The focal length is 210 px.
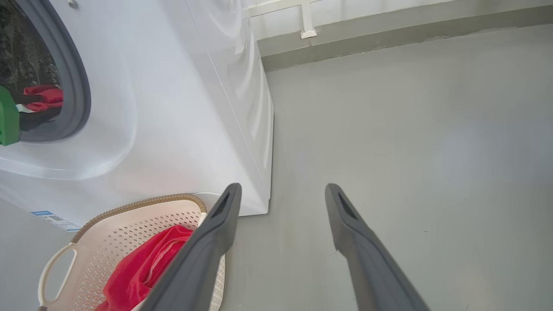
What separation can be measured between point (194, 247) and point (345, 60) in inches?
41.47

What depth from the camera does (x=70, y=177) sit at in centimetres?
40.1

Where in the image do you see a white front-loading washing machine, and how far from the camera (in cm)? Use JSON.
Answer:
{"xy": [172, 108], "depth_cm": 27.5}

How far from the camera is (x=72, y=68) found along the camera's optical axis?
0.831 feet

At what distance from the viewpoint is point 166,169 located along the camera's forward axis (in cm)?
37.0

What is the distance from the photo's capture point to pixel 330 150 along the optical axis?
612mm

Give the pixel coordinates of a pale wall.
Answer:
[388, 8]

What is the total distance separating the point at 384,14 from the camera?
99.5 cm

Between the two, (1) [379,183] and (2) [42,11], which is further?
(1) [379,183]

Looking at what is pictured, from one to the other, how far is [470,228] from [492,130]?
314mm

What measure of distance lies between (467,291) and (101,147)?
66.4 cm

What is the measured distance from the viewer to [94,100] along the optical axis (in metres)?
0.288

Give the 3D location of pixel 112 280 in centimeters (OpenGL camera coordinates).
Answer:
(-30.3, -20.1, -38.8)

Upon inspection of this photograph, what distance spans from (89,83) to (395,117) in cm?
70.9

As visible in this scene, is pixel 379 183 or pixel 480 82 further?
pixel 480 82

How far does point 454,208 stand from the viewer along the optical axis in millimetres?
432

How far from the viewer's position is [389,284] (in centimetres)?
6.0

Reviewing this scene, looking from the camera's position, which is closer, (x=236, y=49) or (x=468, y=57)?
(x=236, y=49)

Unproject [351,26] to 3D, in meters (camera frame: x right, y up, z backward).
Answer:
(0.362, 0.693, -0.981)
